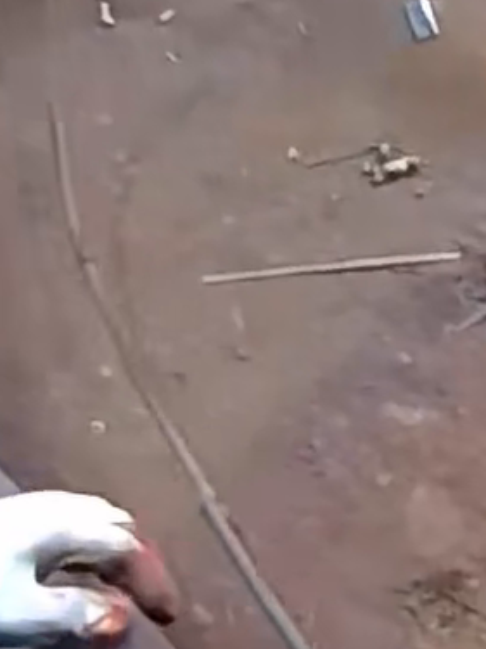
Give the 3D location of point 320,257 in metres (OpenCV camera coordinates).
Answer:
(0.110, -0.095, 1.641)

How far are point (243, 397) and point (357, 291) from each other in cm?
22.7

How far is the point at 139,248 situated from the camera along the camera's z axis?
1623 mm

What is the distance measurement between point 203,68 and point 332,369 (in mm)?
532

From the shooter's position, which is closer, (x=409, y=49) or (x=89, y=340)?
(x=89, y=340)

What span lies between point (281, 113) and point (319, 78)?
0.101 m

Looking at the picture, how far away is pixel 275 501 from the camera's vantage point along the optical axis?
1.494 m

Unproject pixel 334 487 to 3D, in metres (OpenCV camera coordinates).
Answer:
(0.119, 0.212, 1.499)

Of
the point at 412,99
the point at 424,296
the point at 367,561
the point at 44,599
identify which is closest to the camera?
the point at 44,599

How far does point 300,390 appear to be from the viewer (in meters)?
1.554

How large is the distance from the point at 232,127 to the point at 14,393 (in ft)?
1.684

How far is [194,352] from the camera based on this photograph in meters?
1.575

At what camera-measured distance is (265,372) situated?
156.6cm

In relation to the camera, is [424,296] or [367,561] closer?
[367,561]

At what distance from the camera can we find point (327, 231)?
5.449ft

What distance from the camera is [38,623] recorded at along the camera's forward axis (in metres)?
0.534

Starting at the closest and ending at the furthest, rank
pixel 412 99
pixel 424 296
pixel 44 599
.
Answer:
pixel 44 599 → pixel 424 296 → pixel 412 99

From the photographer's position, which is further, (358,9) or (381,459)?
(358,9)

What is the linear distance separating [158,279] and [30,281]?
0.580 ft

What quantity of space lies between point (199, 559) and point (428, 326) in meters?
0.455

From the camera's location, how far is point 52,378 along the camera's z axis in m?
1.545

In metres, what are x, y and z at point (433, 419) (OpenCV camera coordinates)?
(0.254, 0.127, 1.541)

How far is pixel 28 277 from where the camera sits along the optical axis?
154.9cm
